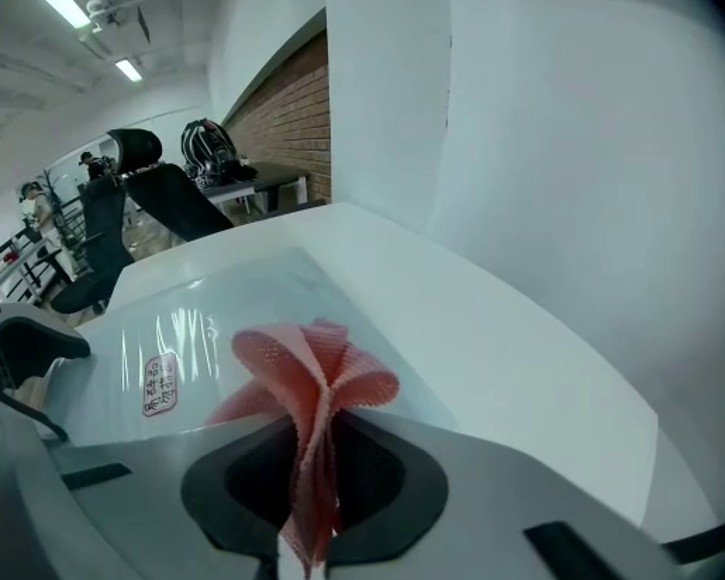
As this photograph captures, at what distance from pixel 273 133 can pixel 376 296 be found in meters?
1.799

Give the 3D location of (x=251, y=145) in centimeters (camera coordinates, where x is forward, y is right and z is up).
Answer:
(195.3, -119.6, 165.7)

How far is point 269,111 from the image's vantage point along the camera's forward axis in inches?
51.71

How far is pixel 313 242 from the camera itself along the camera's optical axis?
1.276 feet

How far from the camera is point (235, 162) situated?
1017 mm

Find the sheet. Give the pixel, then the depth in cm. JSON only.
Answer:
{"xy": [199, 324], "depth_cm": 15.0}

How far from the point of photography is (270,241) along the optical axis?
1.282ft

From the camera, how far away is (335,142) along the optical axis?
0.576 metres

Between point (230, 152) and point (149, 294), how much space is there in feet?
4.134

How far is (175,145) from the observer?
2.620m

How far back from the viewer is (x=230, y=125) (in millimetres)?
2477

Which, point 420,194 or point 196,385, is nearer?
point 196,385

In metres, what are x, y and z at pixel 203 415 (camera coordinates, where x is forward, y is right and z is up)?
(0.096, -0.095, -0.077)

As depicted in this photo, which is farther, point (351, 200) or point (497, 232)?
point (351, 200)

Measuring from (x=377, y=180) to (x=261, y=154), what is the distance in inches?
77.87

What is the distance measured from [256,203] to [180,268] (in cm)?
280.7

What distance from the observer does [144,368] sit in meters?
0.109

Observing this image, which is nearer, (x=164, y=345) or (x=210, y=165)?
(x=164, y=345)

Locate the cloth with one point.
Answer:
(311, 365)
